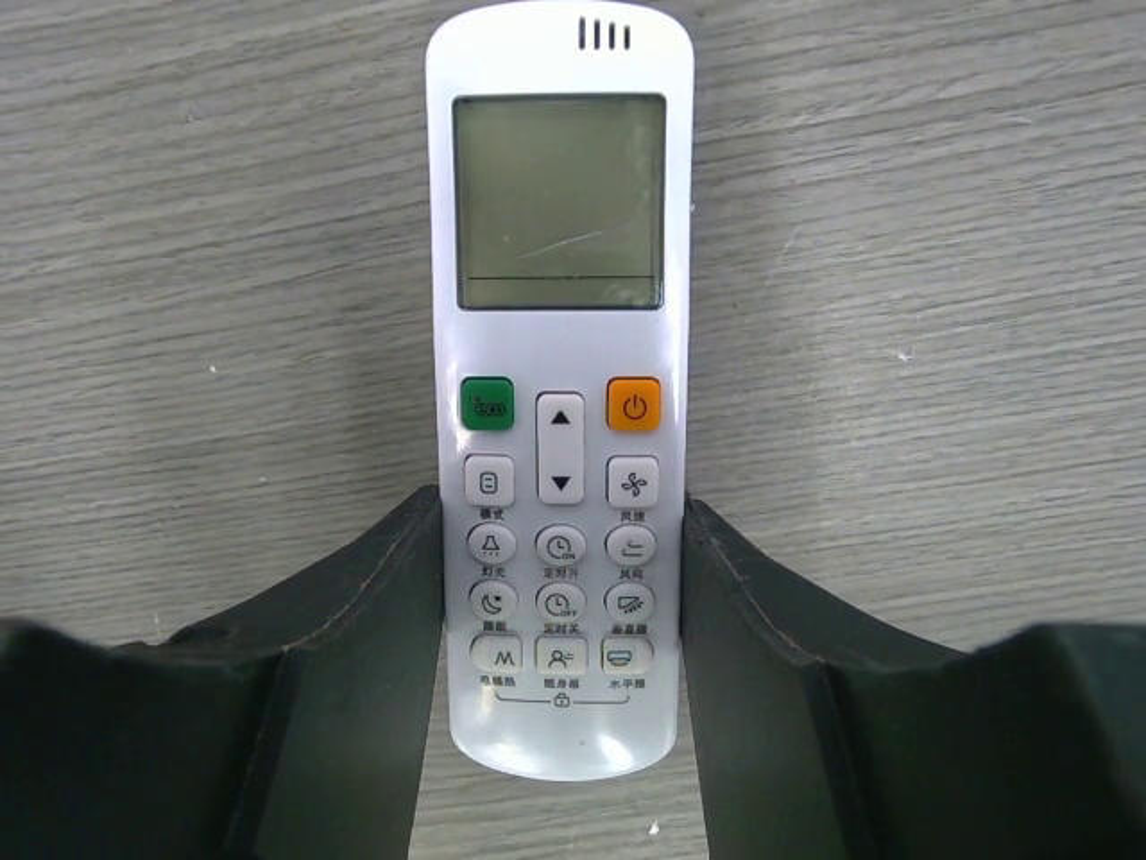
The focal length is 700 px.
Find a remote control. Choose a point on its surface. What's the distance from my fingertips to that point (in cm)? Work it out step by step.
Where the fingertips would meet: pixel (562, 514), depth ≈ 14.9 cm
Remote control: pixel (559, 99), depth ≈ 11.7 cm
Forward = object depth - fingertip depth = 11.7 - 14.9 = -3.2 cm
Right of the fingertips ≈ 0.0 cm
Down from the fingertips ≈ -7.3 cm
Straight-line distance = √(forward² + right² + down²) = √((-3.2)² + 0.0² + (-7.3)²) = 8.0 cm
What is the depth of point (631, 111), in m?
0.117
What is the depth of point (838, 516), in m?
0.150
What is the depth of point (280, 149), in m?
0.141
